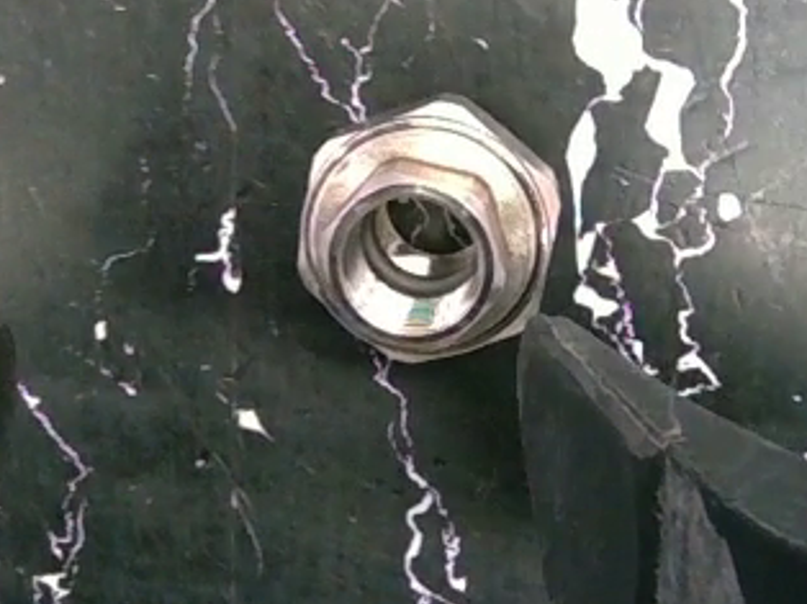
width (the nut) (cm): 4.6
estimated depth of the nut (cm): 18.1
